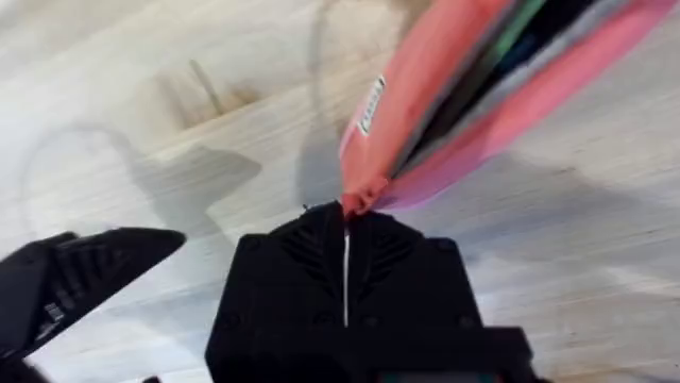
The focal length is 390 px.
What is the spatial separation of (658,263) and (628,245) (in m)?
0.026

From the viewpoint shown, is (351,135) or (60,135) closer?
(351,135)

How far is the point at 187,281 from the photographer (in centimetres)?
37.2

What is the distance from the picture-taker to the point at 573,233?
0.947 ft

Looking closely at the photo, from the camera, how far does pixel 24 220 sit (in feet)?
1.252

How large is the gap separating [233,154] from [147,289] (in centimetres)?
18.1

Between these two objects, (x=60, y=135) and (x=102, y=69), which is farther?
(x=60, y=135)

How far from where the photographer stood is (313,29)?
0.269 m

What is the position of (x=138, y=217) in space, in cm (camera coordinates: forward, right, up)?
(35.5, -18.8, -2.9)

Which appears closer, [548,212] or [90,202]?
[548,212]

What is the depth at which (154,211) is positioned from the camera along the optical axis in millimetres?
349

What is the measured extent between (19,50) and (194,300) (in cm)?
25.9

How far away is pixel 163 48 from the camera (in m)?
0.293

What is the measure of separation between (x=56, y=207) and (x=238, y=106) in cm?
21.9

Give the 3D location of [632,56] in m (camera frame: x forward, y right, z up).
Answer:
(0.242, 0.179, 0.081)

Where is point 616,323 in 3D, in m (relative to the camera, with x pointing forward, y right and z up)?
(0.308, 0.216, -0.110)

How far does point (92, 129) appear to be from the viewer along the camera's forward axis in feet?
1.081

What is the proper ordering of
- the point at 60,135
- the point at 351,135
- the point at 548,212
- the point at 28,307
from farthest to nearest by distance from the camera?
1. the point at 60,135
2. the point at 548,212
3. the point at 351,135
4. the point at 28,307

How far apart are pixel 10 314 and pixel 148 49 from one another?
0.201 m

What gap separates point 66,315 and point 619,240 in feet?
1.147

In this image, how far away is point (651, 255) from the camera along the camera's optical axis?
28.4cm

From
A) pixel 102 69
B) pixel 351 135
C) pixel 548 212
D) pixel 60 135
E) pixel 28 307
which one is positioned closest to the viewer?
pixel 28 307

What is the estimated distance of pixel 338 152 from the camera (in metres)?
0.298
